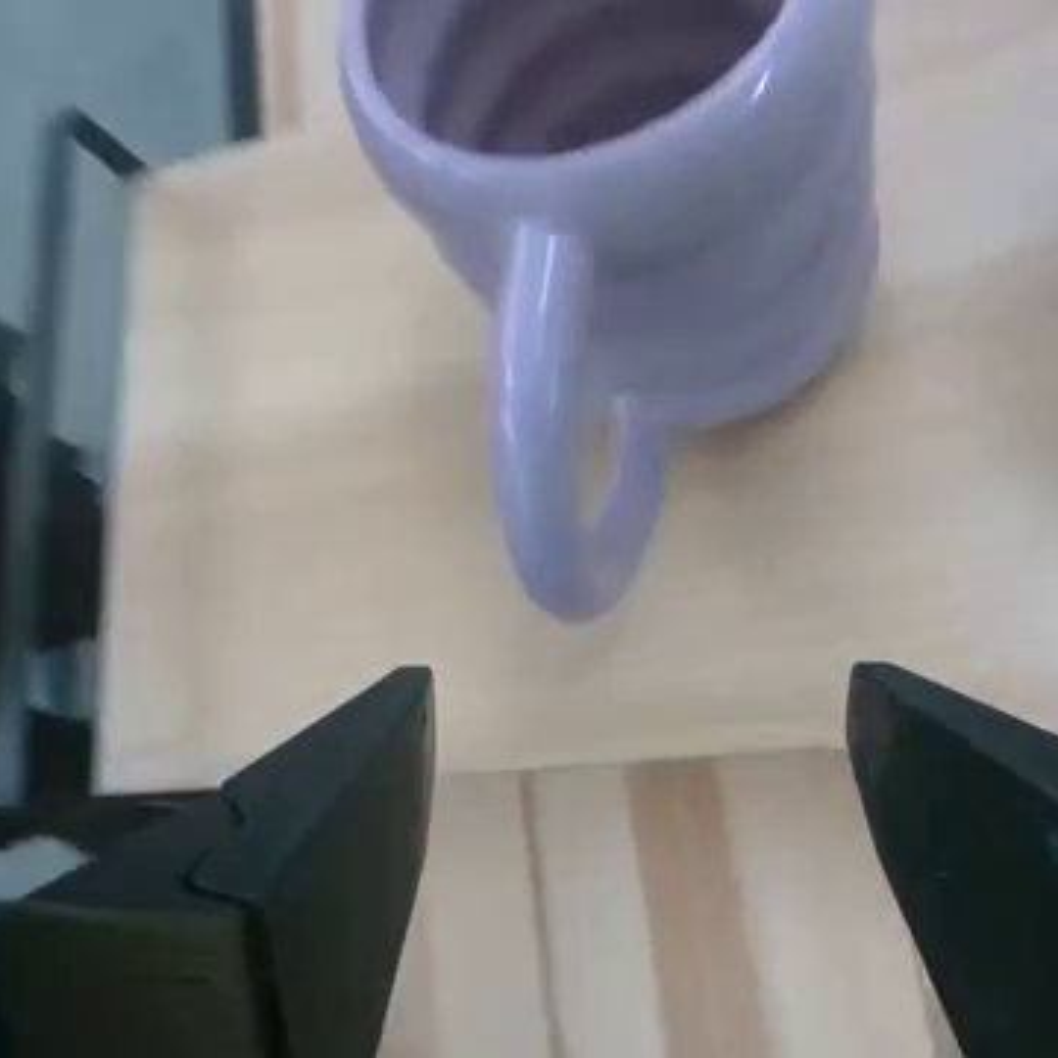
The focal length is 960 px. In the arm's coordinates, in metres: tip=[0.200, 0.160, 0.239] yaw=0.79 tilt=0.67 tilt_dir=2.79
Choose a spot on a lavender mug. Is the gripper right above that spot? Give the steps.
Lavender mug: at (653, 233)
Spot straight below the gripper: (754, 728)
Gap right in the picture ≈ -0.002 m
Gap up in the picture ≈ 0.073 m
Picture right, in the arm's axes = (cos(yaw), sin(yaw)) = (cos(0.79), sin(0.79)) = (0.704, 0.710)
Picture up, in the arm's axes = (-sin(yaw), cos(yaw)) = (-0.710, 0.704)
Move = gap right * picture right + gap up * picture up = -0.002 * (0.704, 0.710) + 0.073 * (-0.710, 0.704) = (-0.053, 0.050) m
Goal = tip + move = (0.200, 0.160) + (-0.053, 0.050) = (0.147, 0.210) m
Distance to move = sqrt((-0.053)^2 + 0.050^2) = 0.073 m
Lined up (within 0.02 m)? 0.073 >= 0.02, so no
